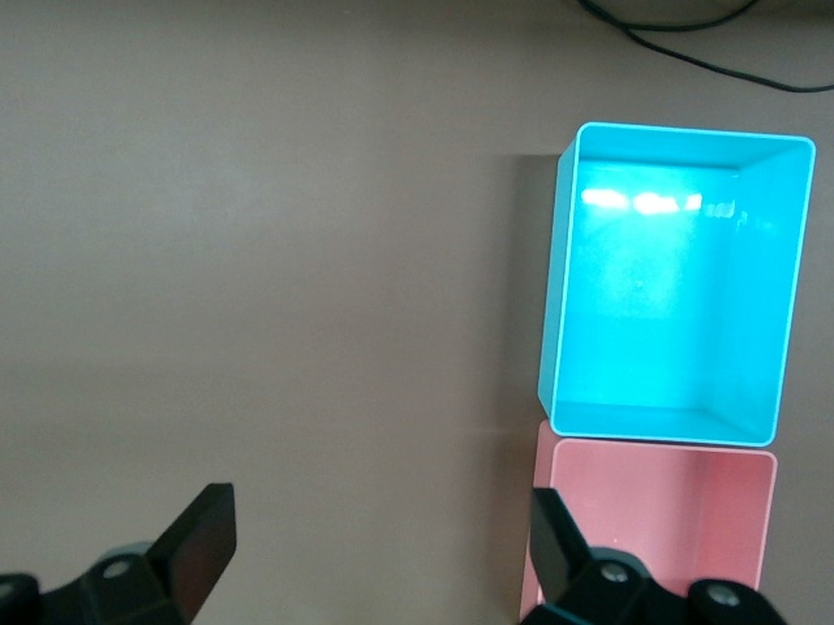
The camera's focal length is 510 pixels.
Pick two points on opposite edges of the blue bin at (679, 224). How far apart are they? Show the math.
Physical size ≈ 32.3 cm
Edge pixels: (661, 439), (689, 129)
Size in the image = √((689 − 661)² + (439 − 129)²) = 311 px
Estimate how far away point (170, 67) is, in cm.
58.5
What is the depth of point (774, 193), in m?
0.546
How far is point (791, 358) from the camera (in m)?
0.623
